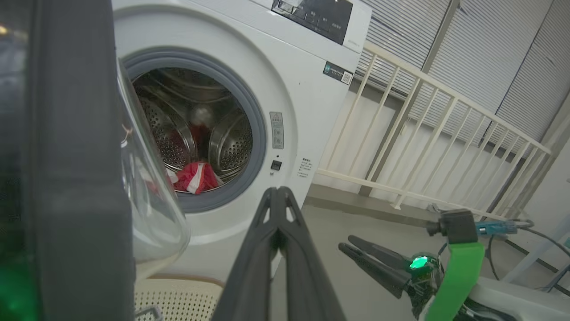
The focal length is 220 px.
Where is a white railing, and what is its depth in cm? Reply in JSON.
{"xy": [493, 173], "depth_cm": 175.2}
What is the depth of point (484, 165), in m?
1.690
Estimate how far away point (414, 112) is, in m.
1.425
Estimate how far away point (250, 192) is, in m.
0.493
